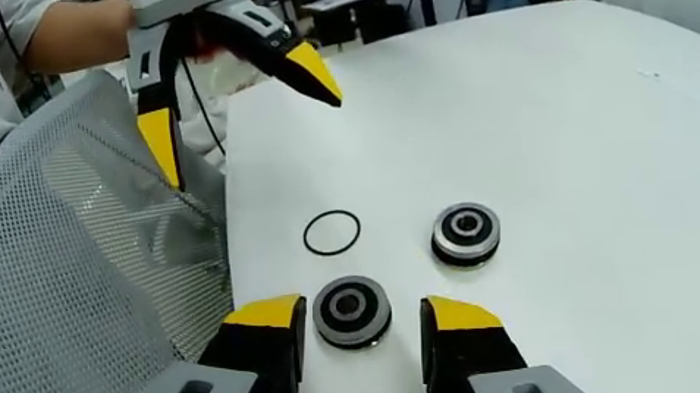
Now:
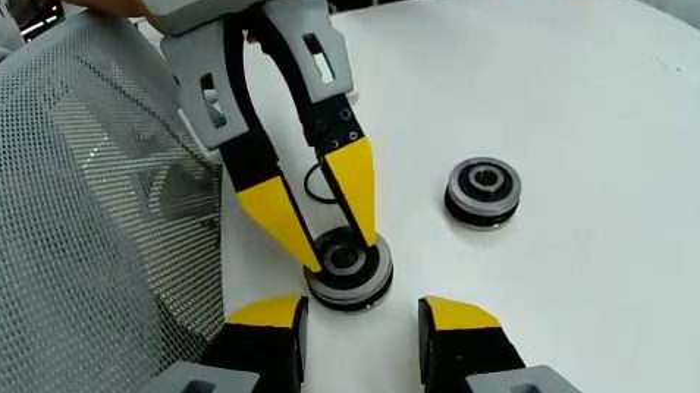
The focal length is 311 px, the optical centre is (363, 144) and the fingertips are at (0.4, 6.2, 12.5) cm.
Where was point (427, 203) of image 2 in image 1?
[416, 247]
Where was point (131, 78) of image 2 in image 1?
[127, 140]
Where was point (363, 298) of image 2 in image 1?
[366, 338]
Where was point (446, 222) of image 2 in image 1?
[434, 263]
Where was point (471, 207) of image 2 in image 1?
[456, 252]
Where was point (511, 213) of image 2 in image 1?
[493, 251]
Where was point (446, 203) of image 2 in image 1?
[433, 248]
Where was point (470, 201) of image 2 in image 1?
[454, 247]
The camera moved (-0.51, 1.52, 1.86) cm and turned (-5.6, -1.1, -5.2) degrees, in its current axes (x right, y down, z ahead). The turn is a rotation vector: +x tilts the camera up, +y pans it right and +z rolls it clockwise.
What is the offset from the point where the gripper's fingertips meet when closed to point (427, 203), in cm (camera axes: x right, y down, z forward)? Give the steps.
Match in image 1: (416, 247)
Lens distortion: too large to triangulate
Depth by eye ≈ 17.9 cm
Right of the camera ≈ 3.8 cm
Down from the camera ≈ 3.5 cm
Offset = (right, down, depth) − fingertips = (3.8, 3.5, 17.9) − (0.4, 6.2, 12.5) = (3.4, -2.7, 5.4) cm
Between the fingers? no
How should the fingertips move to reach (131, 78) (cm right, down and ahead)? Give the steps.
Match in image 1: (127, 140)
Lens distortion: too large to triangulate
Depth by eye ≈ 20.9 cm
Right of the camera ≈ -19.9 cm
Down from the camera ≈ -5.7 cm
Offset = (right, down, depth) − fingertips = (-19.9, -5.7, 20.9) − (0.4, 6.2, 12.5) = (-20.3, -11.9, 8.4) cm
Between the fingers? no
